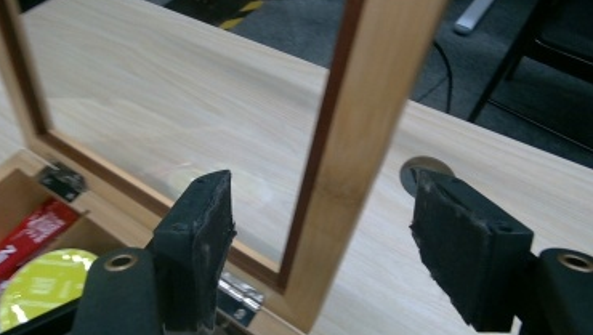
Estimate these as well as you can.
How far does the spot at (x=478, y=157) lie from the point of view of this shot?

It's about 322 mm away.

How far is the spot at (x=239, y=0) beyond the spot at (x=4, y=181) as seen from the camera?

It's 1323 mm deeper.

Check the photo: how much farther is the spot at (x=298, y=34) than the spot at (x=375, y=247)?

The gap is 1168 mm.

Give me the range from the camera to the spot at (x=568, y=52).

About 770 mm.

